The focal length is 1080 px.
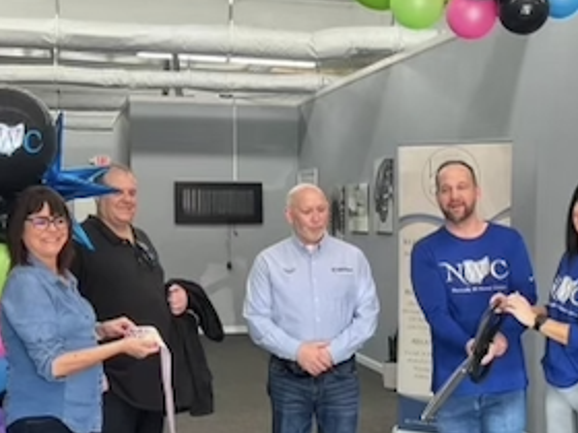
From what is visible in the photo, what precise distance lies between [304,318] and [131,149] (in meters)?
9.10

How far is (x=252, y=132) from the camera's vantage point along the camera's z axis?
43.3ft

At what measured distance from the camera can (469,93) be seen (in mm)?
7675

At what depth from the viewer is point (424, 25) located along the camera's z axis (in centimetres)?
425

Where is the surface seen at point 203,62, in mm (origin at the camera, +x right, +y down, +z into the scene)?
(-926, -1676, 12064)

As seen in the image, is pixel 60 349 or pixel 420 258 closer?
pixel 60 349

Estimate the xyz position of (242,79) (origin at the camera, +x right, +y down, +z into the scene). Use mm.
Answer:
(-482, -1449, 11641)

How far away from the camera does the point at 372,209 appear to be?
32.3 feet

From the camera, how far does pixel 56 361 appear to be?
10.1 ft

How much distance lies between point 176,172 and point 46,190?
9.66m

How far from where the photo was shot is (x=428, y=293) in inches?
154

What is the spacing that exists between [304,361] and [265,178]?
9.36 meters

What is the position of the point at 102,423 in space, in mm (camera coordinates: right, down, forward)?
(-617, 689, 3600)

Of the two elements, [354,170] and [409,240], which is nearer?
[409,240]

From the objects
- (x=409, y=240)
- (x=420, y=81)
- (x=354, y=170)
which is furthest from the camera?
(x=354, y=170)

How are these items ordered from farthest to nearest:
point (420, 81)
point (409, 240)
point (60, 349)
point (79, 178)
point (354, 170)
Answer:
point (354, 170)
point (420, 81)
point (409, 240)
point (79, 178)
point (60, 349)

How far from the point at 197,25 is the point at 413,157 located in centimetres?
366

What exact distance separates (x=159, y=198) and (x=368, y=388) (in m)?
4.68

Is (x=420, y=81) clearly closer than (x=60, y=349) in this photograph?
No

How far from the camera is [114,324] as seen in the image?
11.3 feet

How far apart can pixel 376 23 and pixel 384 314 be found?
283 centimetres

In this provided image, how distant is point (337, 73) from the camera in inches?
460

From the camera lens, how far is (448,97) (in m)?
8.11
